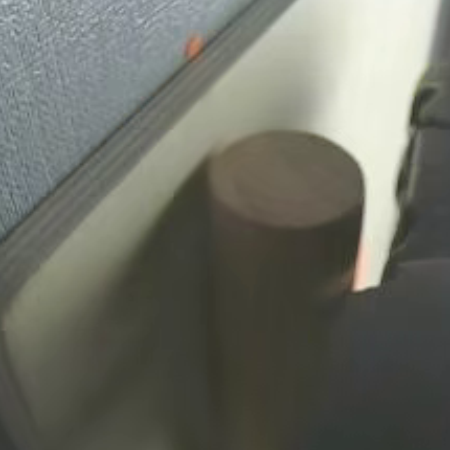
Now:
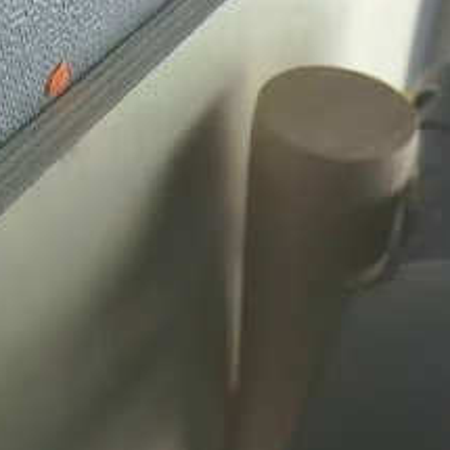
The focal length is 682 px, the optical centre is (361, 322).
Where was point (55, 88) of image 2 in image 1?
[183, 58]
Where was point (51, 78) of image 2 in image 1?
[182, 50]
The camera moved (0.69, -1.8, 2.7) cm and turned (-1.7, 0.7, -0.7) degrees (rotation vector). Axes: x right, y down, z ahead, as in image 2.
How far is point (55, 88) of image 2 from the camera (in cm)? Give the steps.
Match in image 1: (183, 58)
Lens distortion: too large to triangulate
Estimated depth ≈ 7.8 cm
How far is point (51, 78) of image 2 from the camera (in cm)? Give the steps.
Match in image 1: (182, 50)
Lens distortion: too large to triangulate
Estimated depth ≈ 7.7 cm
